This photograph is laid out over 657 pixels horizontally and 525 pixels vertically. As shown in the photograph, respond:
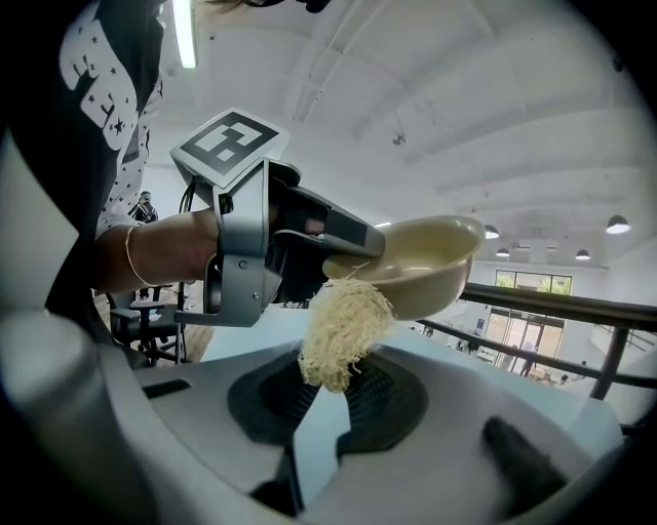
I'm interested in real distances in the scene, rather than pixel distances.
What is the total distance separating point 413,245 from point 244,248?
149 millimetres

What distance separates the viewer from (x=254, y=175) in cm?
7.7

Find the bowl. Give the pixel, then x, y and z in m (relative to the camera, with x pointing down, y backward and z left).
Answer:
[421,260], at (-0.002, -0.143, -0.090)

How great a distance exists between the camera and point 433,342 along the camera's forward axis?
54.9 cm

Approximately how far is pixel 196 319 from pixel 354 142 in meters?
3.580

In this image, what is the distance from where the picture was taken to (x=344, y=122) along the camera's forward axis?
226.8 cm

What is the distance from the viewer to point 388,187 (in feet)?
10.424

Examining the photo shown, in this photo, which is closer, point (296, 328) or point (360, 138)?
point (296, 328)

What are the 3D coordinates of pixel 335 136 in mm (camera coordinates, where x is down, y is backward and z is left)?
(-2428, -2495, -57)

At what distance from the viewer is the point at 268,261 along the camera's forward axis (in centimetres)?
10.8

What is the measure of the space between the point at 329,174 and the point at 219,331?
301.1 centimetres

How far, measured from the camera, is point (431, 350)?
19.34 inches

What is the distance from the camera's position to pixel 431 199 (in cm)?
365.0

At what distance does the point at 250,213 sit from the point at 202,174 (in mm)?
40

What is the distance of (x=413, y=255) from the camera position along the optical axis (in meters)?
0.148

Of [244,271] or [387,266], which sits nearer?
[244,271]

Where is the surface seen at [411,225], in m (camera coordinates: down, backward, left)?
(-0.039, -0.147, -0.081)

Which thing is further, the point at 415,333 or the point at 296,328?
the point at 415,333
